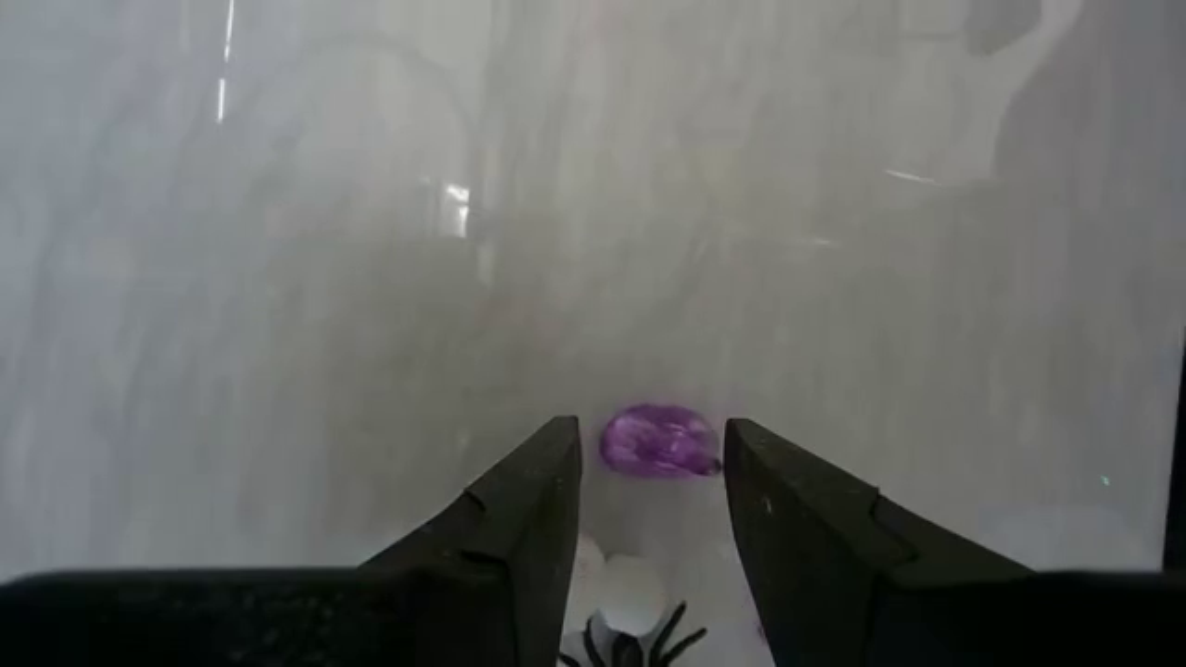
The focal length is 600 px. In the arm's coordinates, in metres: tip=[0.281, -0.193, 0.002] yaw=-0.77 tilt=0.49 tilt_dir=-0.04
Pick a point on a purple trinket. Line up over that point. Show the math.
Purple trinket: pixel (660, 441)
Going straight down, the gripper lands at: (652, 444)
Offset right in the image ≈ 0.001 m
Offset up in the image ≈ 0.000 m
Image right, in the arm's axes = (cos(yaw), sin(yaw)) = (cos(-0.77), sin(-0.77)) = (0.718, -0.696)
Image up, in the arm's axes = (-sin(yaw), cos(yaw)) = (0.696, 0.718)
Move = offset right · image right + offset up · image up = 0.001 · (0.718, -0.696) + 0.000 · (0.696, 0.718) = (0.001, -0.001) m
Target = tip + move = (0.281, -0.193) + (0.001, -0.001) = (0.282, -0.194) m
Distance to move = √(0.001² + (-0.001)²) = 0.001 m
Lined up already (within 0.02 m)? 0.001 < 0.02, so yes
